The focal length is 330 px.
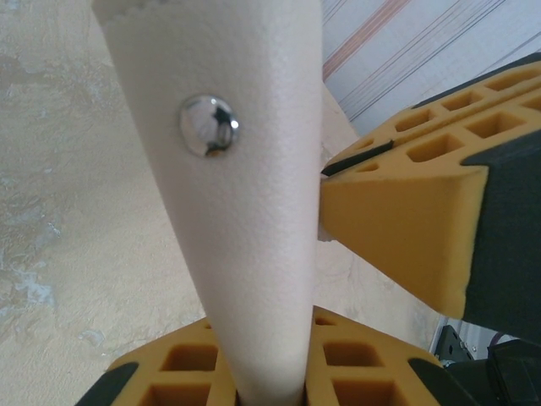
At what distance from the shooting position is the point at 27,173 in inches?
9.12

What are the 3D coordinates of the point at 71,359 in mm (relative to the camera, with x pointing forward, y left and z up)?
(199, 119, -96)

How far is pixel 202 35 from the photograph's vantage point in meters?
0.031

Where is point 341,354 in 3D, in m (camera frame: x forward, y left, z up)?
(0.072, -0.016, -0.034)

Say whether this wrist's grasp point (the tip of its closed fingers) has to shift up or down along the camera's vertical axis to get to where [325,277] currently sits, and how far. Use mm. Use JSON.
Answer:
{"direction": "down", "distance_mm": 55}

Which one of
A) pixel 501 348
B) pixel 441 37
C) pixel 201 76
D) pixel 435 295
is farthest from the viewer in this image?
pixel 441 37

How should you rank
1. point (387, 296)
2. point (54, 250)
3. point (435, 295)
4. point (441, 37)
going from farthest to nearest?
point (441, 37), point (387, 296), point (54, 250), point (435, 295)

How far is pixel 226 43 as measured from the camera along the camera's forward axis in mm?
31

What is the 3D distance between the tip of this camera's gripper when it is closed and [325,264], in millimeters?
310

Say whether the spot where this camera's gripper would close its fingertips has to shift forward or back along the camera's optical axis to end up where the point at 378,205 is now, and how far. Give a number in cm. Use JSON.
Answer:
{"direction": "back", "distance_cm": 2.1}

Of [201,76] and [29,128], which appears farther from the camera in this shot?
[29,128]

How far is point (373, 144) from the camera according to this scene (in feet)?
0.294

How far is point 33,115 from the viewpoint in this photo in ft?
0.832

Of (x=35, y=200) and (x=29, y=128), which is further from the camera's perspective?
(x=29, y=128)

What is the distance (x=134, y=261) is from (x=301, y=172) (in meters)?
0.242

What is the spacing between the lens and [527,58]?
0.094 m

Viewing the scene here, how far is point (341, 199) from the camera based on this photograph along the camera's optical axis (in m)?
0.081

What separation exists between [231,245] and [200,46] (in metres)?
0.022

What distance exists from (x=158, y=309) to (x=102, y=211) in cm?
8.7

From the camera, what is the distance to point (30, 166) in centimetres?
23.6

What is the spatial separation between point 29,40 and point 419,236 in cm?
35.2

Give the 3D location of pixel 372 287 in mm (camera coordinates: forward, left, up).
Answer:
(431, -138, -113)

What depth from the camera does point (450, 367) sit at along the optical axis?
41.1cm

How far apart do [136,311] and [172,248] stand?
5.9 cm

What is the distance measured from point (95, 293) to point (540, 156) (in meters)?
0.246

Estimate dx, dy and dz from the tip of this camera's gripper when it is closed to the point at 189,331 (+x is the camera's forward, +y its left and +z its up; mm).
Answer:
(-17, 19, 4)

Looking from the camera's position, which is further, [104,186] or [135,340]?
[104,186]
